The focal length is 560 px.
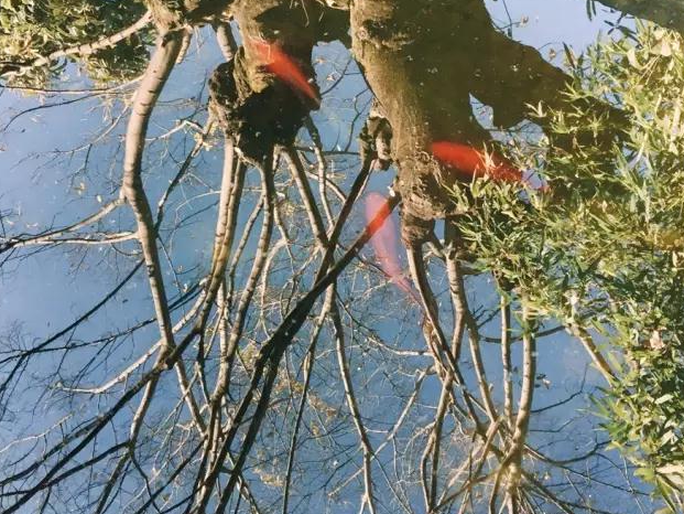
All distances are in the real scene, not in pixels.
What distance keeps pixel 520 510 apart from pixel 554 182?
6.76 feet

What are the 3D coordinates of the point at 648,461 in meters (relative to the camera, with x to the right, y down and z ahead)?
(0.95, 0.63, 1.74)

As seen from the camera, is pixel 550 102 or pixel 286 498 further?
pixel 286 498

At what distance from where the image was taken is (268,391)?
2593 mm

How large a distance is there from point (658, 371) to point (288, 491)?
2.10 metres

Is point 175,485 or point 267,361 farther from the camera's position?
point 175,485

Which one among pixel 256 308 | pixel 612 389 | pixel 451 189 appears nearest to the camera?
pixel 612 389

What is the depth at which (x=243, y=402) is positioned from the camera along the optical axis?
2559mm

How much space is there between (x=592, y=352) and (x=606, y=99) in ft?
3.49

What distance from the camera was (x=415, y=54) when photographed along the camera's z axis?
2.53 meters

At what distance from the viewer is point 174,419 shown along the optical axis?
351 centimetres

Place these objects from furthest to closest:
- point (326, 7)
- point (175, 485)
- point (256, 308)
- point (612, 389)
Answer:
point (256, 308) → point (175, 485) → point (326, 7) → point (612, 389)

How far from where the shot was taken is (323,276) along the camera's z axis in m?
2.95

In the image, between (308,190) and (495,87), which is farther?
(308,190)

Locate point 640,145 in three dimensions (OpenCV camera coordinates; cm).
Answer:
(101, -38, 189)

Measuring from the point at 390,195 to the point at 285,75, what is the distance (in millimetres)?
847

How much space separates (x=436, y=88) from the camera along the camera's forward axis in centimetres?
257

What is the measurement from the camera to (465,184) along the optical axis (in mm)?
2529

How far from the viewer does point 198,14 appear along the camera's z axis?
2.95m

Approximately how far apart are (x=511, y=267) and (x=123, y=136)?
3592 mm

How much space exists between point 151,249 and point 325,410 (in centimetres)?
193

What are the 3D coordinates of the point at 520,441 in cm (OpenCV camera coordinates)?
(95, 98, 299)

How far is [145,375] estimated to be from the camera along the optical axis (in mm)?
2999
